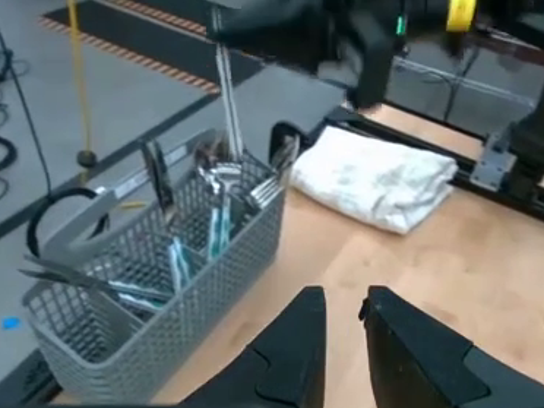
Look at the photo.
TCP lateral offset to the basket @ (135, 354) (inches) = left: 6.5
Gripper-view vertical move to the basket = down
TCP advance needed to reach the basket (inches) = 10.6
